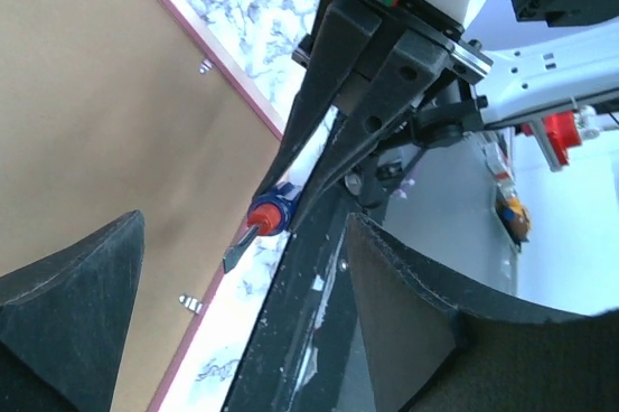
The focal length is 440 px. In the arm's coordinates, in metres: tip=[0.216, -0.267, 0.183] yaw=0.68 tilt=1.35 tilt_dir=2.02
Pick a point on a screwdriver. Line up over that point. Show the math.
Screwdriver: at (272, 209)
Going straight down, the gripper lands at: (62, 271)
Gap right in the picture ≈ 0.046 m
Gap up in the picture ≈ 0.021 m
Picture right, in the arm's axes = (cos(yaw), sin(yaw)) = (cos(0.68), sin(0.68)) = (0.778, 0.629)
Picture up, in the arm's axes = (-sin(yaw), cos(yaw)) = (-0.629, 0.778)
Move = gap right · picture right + gap up · picture up = 0.046 · (0.778, 0.629) + 0.021 · (-0.629, 0.778) = (0.023, 0.045) m
Target = tip + move = (0.216, -0.267) + (0.023, 0.045) = (0.239, -0.222) m
Length of the move = √(0.023² + 0.045²) = 0.051 m
Lined up before moving (within 0.02 m)? 0.051 ≥ 0.02, so no
